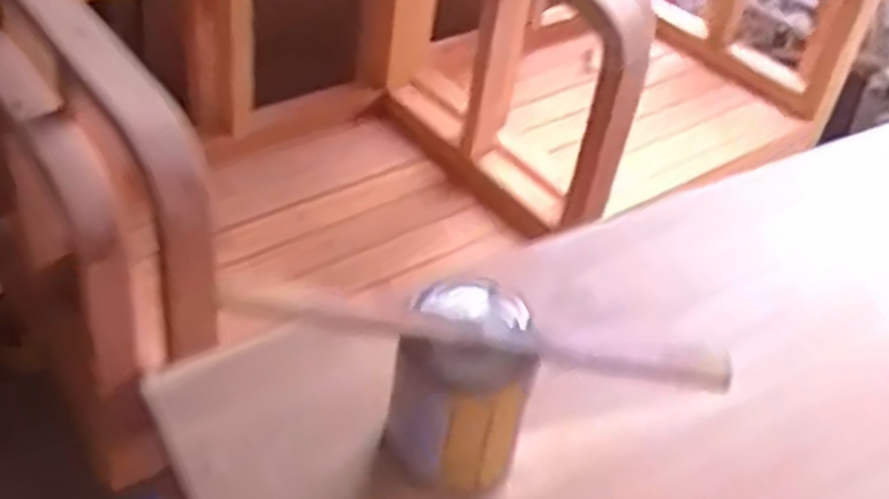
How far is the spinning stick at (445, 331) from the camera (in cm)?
66.9
